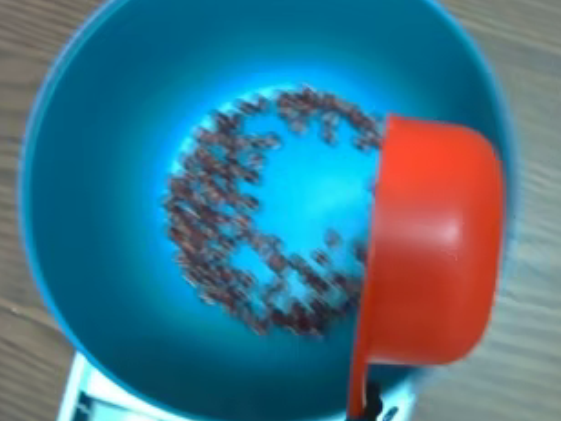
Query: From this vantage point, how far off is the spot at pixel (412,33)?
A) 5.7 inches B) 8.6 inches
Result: B)
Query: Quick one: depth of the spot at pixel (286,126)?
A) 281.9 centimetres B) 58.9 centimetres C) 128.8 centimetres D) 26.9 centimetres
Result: D)
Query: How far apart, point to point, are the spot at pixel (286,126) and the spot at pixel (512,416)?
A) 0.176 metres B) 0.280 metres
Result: A)
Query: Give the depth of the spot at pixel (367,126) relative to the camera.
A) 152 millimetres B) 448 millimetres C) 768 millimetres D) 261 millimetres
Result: D)
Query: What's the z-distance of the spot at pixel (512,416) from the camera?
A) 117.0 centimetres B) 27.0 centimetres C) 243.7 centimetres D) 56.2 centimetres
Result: B)
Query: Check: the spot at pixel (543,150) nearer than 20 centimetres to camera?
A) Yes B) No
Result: B)
